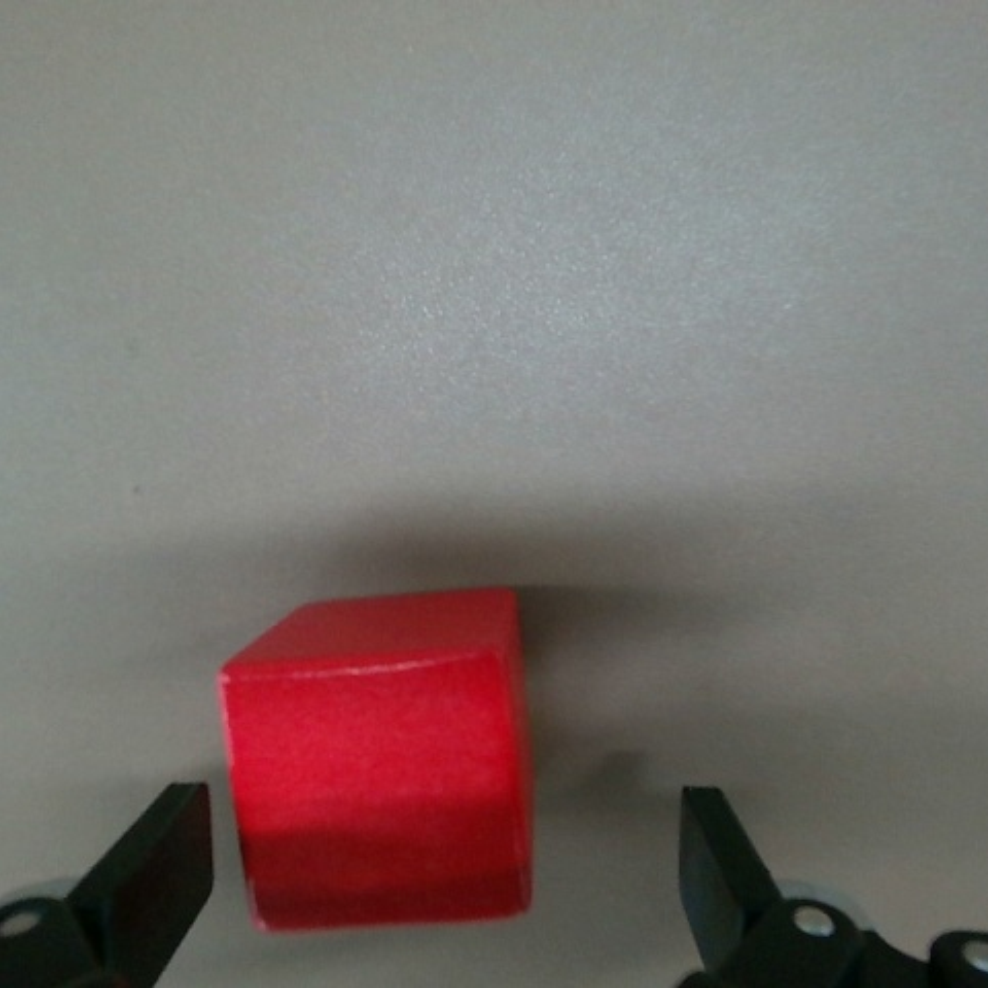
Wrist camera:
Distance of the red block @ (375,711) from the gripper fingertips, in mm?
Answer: 55 millimetres, roughly.
